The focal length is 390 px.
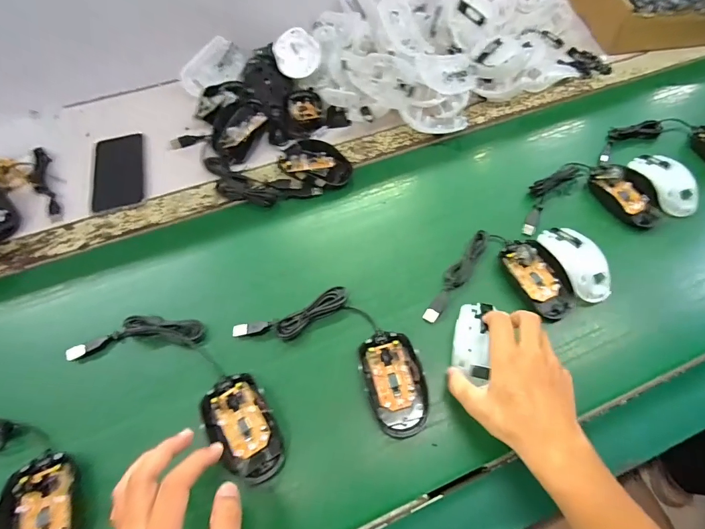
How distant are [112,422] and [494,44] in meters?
0.675

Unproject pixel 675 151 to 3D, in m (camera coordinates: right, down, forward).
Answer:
(0.489, -0.170, 0.560)

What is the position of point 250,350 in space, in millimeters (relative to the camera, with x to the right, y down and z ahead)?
(-108, 94, 426)

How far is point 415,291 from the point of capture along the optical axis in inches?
18.16

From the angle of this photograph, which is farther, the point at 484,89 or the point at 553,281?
the point at 484,89

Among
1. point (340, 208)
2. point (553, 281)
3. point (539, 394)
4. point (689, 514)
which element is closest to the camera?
point (539, 394)

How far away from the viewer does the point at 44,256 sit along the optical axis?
20.18 inches

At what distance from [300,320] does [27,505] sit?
0.923 ft

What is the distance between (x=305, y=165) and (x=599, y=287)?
391 millimetres

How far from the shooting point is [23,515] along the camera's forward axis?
348mm

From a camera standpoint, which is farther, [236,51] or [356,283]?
[236,51]

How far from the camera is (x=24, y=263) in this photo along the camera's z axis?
50.8 cm

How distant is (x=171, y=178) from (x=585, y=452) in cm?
59.7

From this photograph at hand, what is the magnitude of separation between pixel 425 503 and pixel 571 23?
82.5 cm

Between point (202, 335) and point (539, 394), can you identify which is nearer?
point (539, 394)

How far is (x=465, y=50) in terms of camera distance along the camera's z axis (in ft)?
1.936

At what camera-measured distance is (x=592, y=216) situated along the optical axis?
1.626 ft

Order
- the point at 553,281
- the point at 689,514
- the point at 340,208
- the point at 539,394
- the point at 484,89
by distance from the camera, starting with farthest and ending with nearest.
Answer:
the point at 689,514 → the point at 484,89 → the point at 340,208 → the point at 553,281 → the point at 539,394

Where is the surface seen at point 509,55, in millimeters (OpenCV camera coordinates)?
(234, -307, 571)

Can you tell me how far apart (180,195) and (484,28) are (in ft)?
1.655

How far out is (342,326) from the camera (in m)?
0.441

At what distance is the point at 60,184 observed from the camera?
566mm

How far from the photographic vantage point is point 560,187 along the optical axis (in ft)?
1.695
